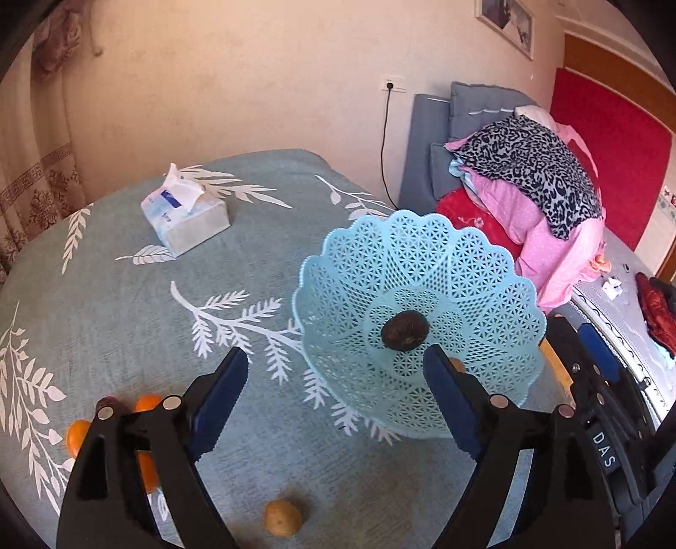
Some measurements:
(1) If the robot clears objects from left to right in the image, which does it pick first, the smooth orange fruit @ (x=146, y=403) or the dark wrinkled fruit @ (x=407, y=328)? Return JSON.
Solution: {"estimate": "the smooth orange fruit"}
(2) Applying a synthetic depth-of-field filter focused right near the lens, which would lose more detail, the smooth orange fruit @ (x=146, y=403) or the dark wrinkled fruit @ (x=407, y=328)? Return JSON.
Solution: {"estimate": "the dark wrinkled fruit"}
(3) If someone blew on the tissue box @ (x=181, y=227) from the side facing away from the middle of the photo, which way would it drift in the image, left or right? Return JSON.
Solution: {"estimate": "right"}
(4) To guide a person at the camera from the smooth orange fruit @ (x=146, y=403) to the dark wrinkled fruit @ (x=407, y=328), do I say go right or left? Return JSON.
Solution: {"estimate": "right"}
(5) Compared with the dark wrinkled fruit @ (x=407, y=328), does the smooth orange fruit @ (x=146, y=403) need the focus ring turned more toward minimum focus? Return JSON.
Solution: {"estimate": "yes"}
